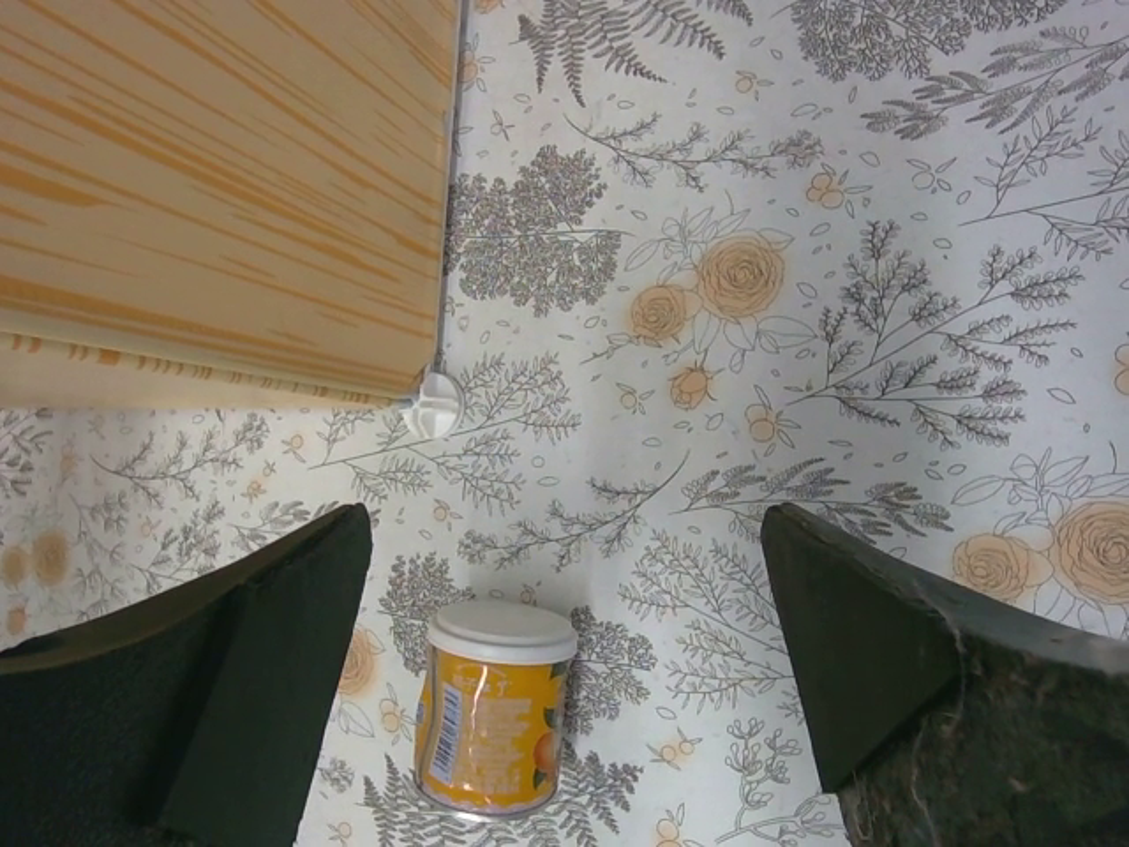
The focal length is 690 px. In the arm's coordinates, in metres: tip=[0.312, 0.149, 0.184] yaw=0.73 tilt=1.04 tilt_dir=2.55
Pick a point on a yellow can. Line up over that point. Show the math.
Yellow can: pixel (491, 701)
Spot straight below the gripper: (720, 515)
Offset right in the picture ≈ -0.082 m
Offset up in the picture ≈ -0.075 m
Picture right, in the arm's axes = (cos(yaw), sin(yaw)) = (cos(0.73), sin(0.73)) = (0.745, 0.667)
Picture up, in the arm's axes = (-sin(yaw), cos(yaw)) = (-0.667, 0.745)
Move = offset right * picture right + offset up * picture up = -0.082 * (0.745, 0.667) + (-0.075) * (-0.667, 0.745) = (-0.011, -0.111) m
Target = tip + move = (0.312, 0.149) + (-0.011, -0.111) = (0.301, 0.038) m
Length of the move = sqrt((-0.011)^2 + (-0.111)^2) = 0.112 m
Lined up to begin with (within 0.02 m)? 0.112 >= 0.02, so no
